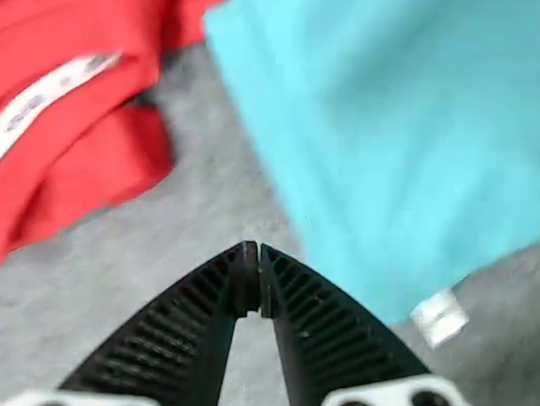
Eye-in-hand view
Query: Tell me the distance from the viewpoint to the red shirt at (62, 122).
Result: Roughly 19.8 cm.
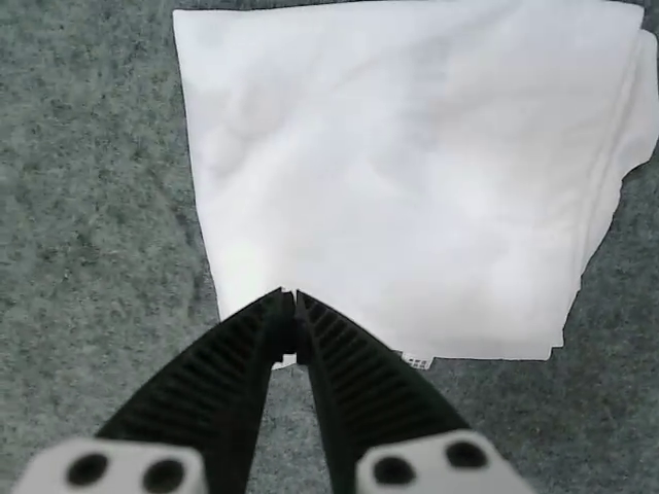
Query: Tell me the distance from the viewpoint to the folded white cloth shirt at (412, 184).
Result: Roughly 20.1 cm.
